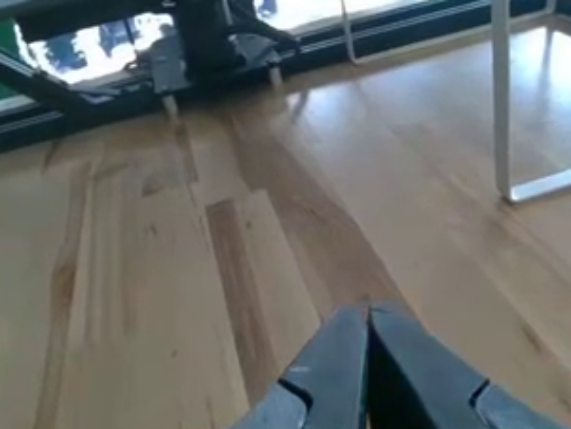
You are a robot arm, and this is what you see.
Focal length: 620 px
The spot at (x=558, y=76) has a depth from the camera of 507mm.
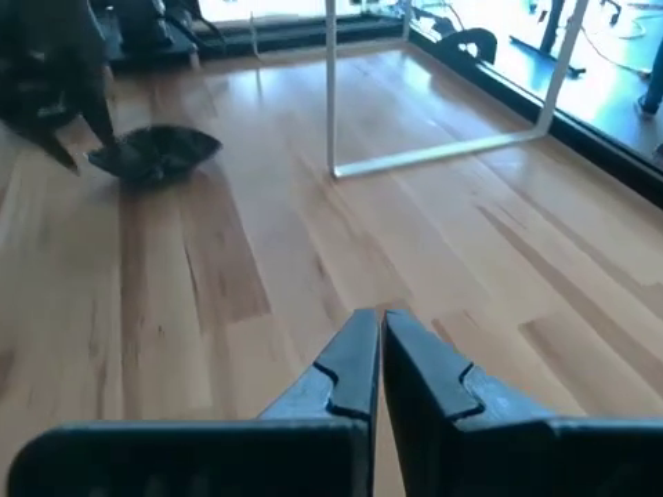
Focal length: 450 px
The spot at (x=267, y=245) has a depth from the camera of 323mm.
